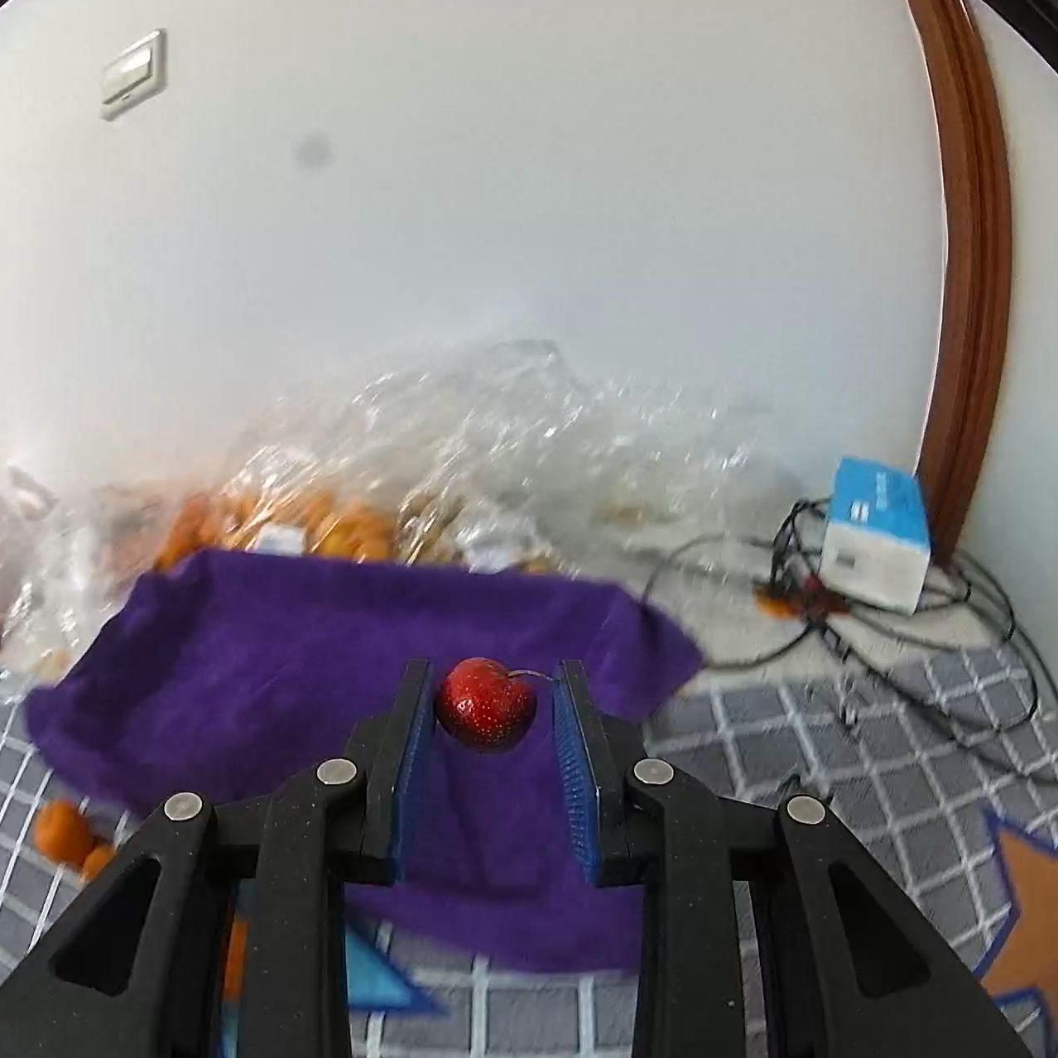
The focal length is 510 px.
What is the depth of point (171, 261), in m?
0.36
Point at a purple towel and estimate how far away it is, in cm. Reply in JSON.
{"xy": [238, 670], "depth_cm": 30.4}
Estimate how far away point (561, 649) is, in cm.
29.8
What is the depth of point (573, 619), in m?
0.30
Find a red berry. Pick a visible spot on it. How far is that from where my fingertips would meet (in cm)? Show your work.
Where the fingertips would meet: pixel (498, 686), depth ~ 12.9 cm
Red berry: pixel (486, 708), depth ~ 10.9 cm
Ahead = object depth - fingertip depth = 10.9 - 12.9 = -2.0 cm
Right of the fingertips ~ -0.3 cm
Down from the fingertips ~ -0.1 cm
Distance = sqrt(ahead**2 + right**2 + down**2) = sqrt((-2.0)**2 + (-0.3)**2 + (-0.1)**2) = 2.0 cm
